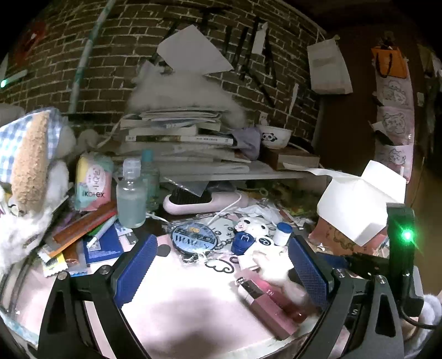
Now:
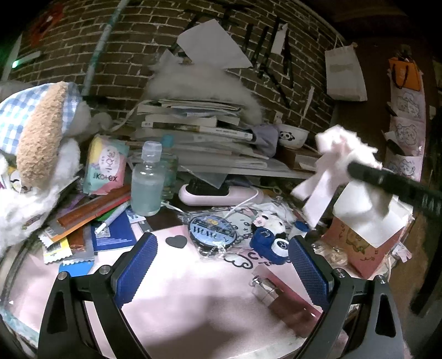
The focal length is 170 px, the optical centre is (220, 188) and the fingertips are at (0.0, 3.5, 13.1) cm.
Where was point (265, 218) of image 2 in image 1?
[247, 222]
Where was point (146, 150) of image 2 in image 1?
[126, 168]
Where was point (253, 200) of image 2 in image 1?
[237, 204]
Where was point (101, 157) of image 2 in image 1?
[88, 176]
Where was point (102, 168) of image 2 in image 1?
[90, 186]
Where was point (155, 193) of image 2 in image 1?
[138, 207]
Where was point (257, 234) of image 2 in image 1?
[237, 239]
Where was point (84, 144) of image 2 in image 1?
[72, 164]
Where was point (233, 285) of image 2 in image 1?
[216, 289]
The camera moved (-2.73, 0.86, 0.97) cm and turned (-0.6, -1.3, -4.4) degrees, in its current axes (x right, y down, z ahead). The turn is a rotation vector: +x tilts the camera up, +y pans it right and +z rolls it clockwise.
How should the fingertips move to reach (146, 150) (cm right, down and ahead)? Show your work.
Match in image 1: (126, 168)
Lens distortion: too large to triangulate
Depth by eye ≈ 20.5 cm
Right of the camera ≈ -9.7 cm
Down from the camera ≈ -5.0 cm
Offset = (right, down, depth) - fingertips = (-9.7, -5.0, 20.5) - (0.0, 3.5, 13.1) = (-9.7, -8.5, 7.4) cm
If I closed now, would that point be between the fingertips? no
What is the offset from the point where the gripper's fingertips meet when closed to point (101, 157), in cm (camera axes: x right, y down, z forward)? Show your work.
Match in image 1: (88, 176)
Lens distortion: too large to triangulate
Depth by eye ≈ 21.0 cm
Right of the camera ≈ -18.2 cm
Down from the camera ≈ -4.7 cm
Offset = (right, down, depth) - fingertips = (-18.2, -4.7, 21.0) - (0.0, 3.5, 13.1) = (-18.2, -8.2, 7.9) cm
If I closed now, would that point be between the fingertips? no
